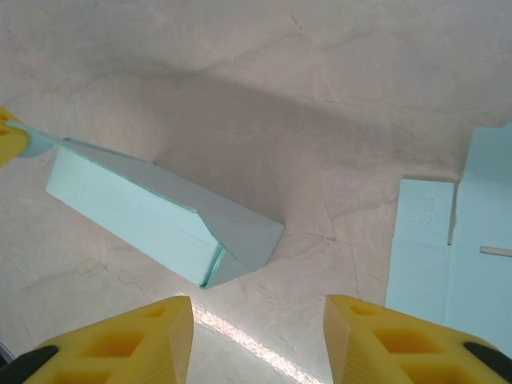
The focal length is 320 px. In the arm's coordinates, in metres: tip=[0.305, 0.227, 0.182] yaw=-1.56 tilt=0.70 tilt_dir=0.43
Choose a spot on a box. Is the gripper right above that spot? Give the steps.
Box: at (153, 211)
Where the gripper would land: (324, 269)
Offset right in the image ≈ -0.088 m
Offset up in the image ≈ 0.040 m
Image right, in the arm's axes = (cos(yaw), sin(yaw)) = (cos(-1.56), sin(-1.56)) = (0.011, -1.000)
Image up, in the arm's axes = (-sin(yaw), cos(yaw)) = (1.000, 0.011)
Move = offset right · image right + offset up · image up = -0.088 · (0.011, -1.000) + 0.040 · (1.000, 0.011) = (0.039, 0.088) m
Goal = tip + move = (0.305, 0.227) + (0.039, 0.088) = (0.344, 0.315) m
Distance to move = √(0.039² + 0.088²) = 0.096 m
Lined up (within 0.02 m)? 0.096 ≥ 0.02, so no
